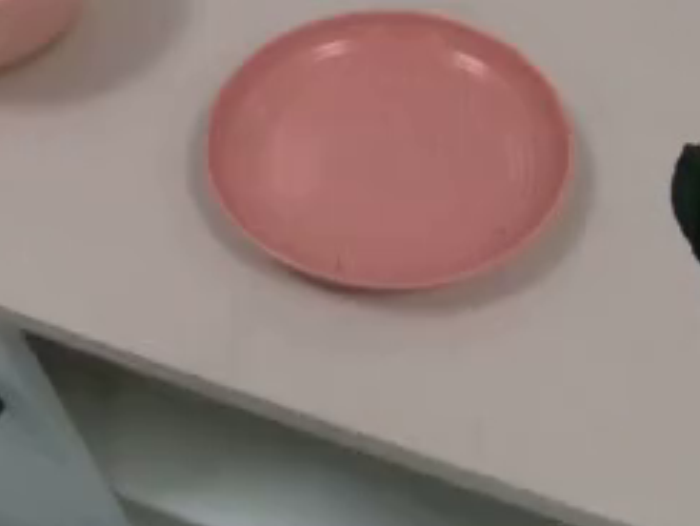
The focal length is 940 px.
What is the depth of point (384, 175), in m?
0.443
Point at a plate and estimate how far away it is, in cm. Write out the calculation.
Position in the image: (392, 147)
Opposite edges: (204, 151), (572, 151)
Size in the image = 572 - 204 = 368 px
Physical size: about 17.1 cm
Distance = focal length * physical size / size in the image = 940 * 17.1 / 368 = 43.7 cm
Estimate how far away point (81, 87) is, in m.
0.493
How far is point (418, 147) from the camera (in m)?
0.451
